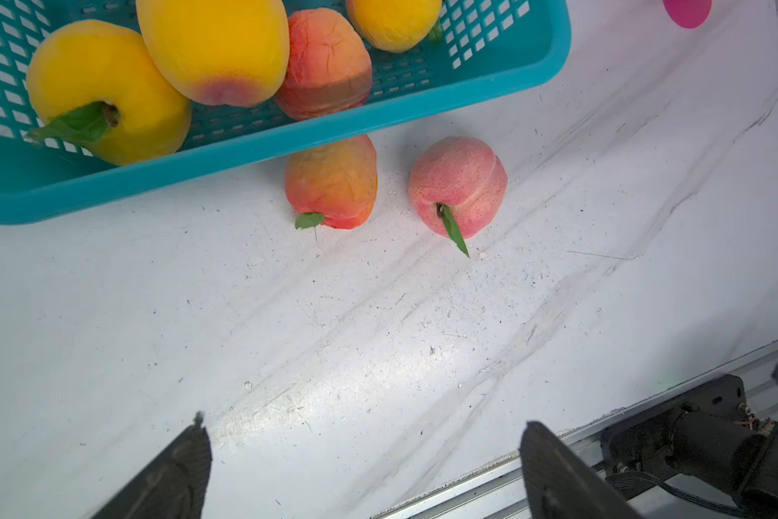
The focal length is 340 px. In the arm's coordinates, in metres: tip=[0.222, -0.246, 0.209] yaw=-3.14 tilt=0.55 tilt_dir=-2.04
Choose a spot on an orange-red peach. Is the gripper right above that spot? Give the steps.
Orange-red peach: at (331, 183)
Where the gripper would land: (291, 310)
Gap right in the image ≈ 0.020 m
Gap up in the image ≈ 0.088 m
Image right, in the arm's axes = (cos(yaw), sin(yaw)) = (cos(-3.14), sin(-3.14)) = (-1.000, -0.002)
Image up, in the arm's axes = (-sin(yaw), cos(yaw)) = (0.002, -1.000)
Move = gap right · image right + gap up · image up = 0.020 · (-1.000, -0.002) + 0.088 · (0.002, -1.000) = (-0.020, -0.088) m
Target = tip + move = (0.222, -0.246) + (-0.020, -0.088) = (0.202, -0.334) m
Distance to move = √((-0.020)² + (-0.088)²) = 0.090 m
Lined up (within 0.02 m)? 0.090 ≥ 0.02, so no
